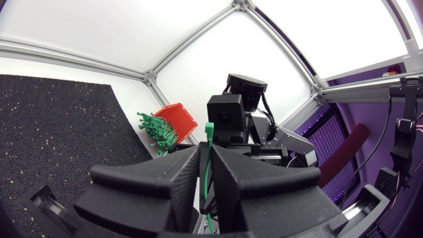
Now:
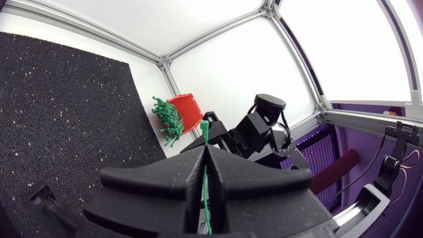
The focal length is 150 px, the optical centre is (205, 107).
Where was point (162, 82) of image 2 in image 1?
[151, 98]
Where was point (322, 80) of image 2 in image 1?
[311, 60]
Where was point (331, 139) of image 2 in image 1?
[336, 118]
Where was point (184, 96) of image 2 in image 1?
[171, 107]
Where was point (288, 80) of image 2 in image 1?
[277, 68]
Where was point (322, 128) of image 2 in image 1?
[325, 110]
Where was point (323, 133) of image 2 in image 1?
[327, 114]
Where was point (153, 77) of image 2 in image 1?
[139, 94]
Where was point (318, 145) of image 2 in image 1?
[324, 128]
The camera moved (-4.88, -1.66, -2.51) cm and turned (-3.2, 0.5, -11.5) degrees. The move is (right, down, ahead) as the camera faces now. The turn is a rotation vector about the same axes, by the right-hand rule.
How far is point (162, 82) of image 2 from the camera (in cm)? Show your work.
Same point in image 1: (151, 98)
Lens distortion: small
With the camera's turn undone = (151, 98) rotated by (3.2, -0.5, 11.5) degrees = (153, 79)
Shift in x = 153 − 162 = -9 px, too small to triangulate
Depth by eye ≈ 80.9 cm
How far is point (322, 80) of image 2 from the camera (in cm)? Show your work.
Same point in image 1: (311, 60)
Lens distortion: too large to triangulate
Depth by eye ≈ 61.5 cm
